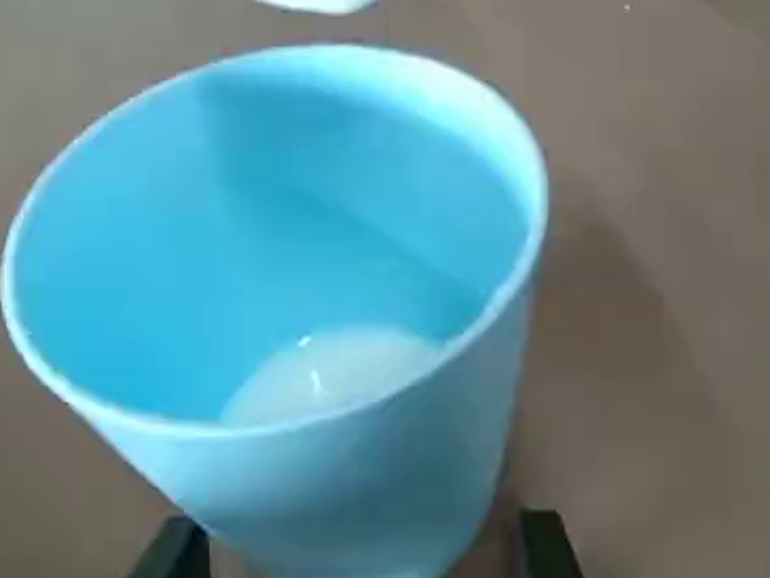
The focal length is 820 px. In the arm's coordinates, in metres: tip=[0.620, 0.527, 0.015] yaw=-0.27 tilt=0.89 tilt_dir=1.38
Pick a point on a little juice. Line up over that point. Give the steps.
Little juice: at (337, 371)
Where the gripper would land: (378, 565)
Gap right in the image ≈ -0.007 m
Gap up in the image ≈ 0.032 m
Image right, in the arm's axes = (cos(yaw), sin(yaw)) = (cos(-0.27), sin(-0.27)) = (0.964, -0.267)
Image up, in the arm's axes = (-sin(yaw), cos(yaw)) = (0.267, 0.964)
Move = gap right × image right + gap up × image up = -0.007 × (0.964, -0.267) + 0.032 × (0.267, 0.964) = (0.002, 0.033) m
Target = tip + move = (0.620, 0.527) + (0.002, 0.033) = (0.622, 0.560) m
Length of the move = √(0.002² + 0.033²) = 0.033 m
Lined up before the move (within 0.02 m)? 0.033 ≥ 0.02, so no
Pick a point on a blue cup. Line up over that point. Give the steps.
Blue cup: at (286, 291)
Where the gripper would land: (378, 565)
Gap right in the image ≈ -0.014 m
Gap up in the image ≈ 0.041 m
Image right, in the arm's axes = (cos(yaw), sin(yaw)) = (cos(-0.27), sin(-0.27)) = (0.964, -0.267)
Image up, in the arm's axes = (-sin(yaw), cos(yaw)) = (0.267, 0.964)
Move = gap right × image right + gap up × image up = -0.014 × (0.964, -0.267) + 0.041 × (0.267, 0.964) = (-0.003, 0.043) m
Target = tip + move = (0.620, 0.527) + (-0.003, 0.043) = (0.617, 0.570) m
Length of the move = √((-0.003)² + 0.043²) = 0.043 m
Lined up before the move (within 0.02 m)? 0.043 ≥ 0.02, so no
